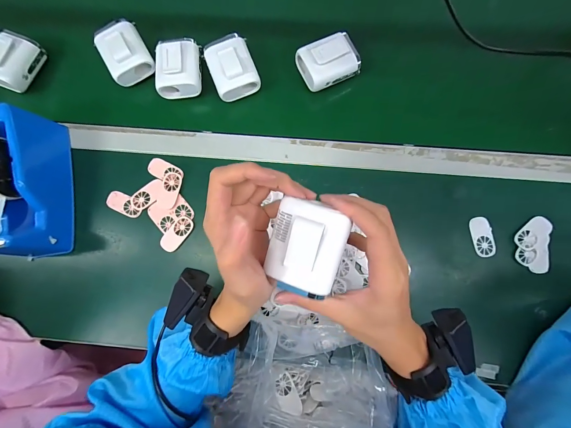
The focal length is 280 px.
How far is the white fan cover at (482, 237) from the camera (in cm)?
41.9
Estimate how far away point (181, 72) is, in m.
0.42
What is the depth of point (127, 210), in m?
0.44
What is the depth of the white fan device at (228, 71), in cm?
43.9
